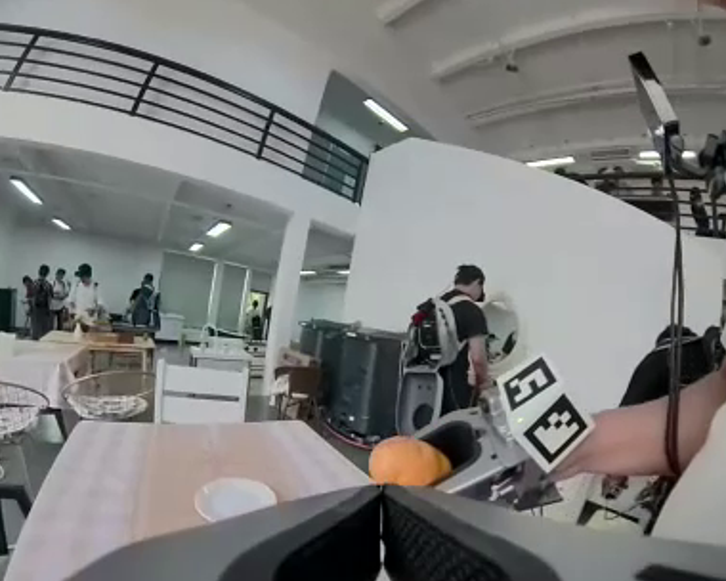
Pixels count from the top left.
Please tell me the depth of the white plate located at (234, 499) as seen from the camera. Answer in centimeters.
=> 43.4 cm
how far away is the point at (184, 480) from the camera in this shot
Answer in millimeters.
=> 465 mm
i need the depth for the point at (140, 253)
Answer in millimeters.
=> 5729 mm
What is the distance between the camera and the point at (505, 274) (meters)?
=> 2.508 m
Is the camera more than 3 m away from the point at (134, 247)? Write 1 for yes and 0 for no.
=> 1
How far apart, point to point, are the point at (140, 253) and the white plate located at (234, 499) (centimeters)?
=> 722.7 cm
